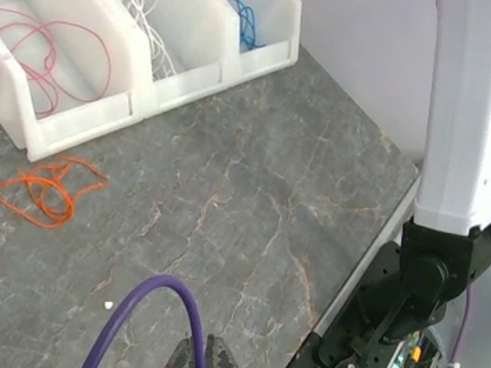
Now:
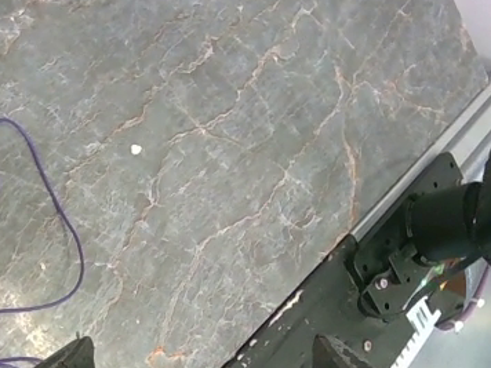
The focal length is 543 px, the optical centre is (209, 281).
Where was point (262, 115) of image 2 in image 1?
[212, 251]
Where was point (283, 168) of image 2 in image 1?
[239, 291]
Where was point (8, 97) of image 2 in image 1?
[2, 289]
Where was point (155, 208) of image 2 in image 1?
[132, 348]
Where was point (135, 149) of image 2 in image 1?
[108, 305]
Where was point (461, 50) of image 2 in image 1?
[385, 153]
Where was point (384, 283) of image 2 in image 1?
[351, 367]
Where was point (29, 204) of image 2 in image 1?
[28, 367]
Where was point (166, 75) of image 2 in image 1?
[124, 241]
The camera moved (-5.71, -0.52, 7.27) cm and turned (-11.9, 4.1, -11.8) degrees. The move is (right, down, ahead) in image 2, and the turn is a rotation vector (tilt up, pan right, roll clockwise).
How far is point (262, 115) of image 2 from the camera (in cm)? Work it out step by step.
Same point in image 1: (212, 251)
Lens distortion: small
Without the rotation = (212, 251) rotated by (11.9, -4.1, 11.8) degrees = (191, 133)
Shift in x = 191 - 262 = -71 px
Pixels from centre = 191 - 209 = -18 px
Depth = (focal length * move right - pixels from centre * move ahead) / shift = (543 * (-5.71) - (-18) * 7.27) / (-71) = (-3100.53 - (-130.86)) / (-71) = -2969.67 / (-71) = 41.8 cm
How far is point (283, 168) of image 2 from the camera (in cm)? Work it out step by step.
Same point in image 1: (239, 291)
Lens distortion: small
Without the rotation = (239, 291) rotated by (11.9, -4.1, 11.8) degrees = (209, 180)
Shift in x = 209 - 283 = -74 px
Pixels from centre = 209 - 209 = 0 px
Depth = (focal length * move right - pixels from centre * move ahead) / shift = (543 * (-5.71) - 0 * 7.27) / (-74) = (-3100.53 - 0) / (-74) = -3100.53 / (-74) = 41.9 cm
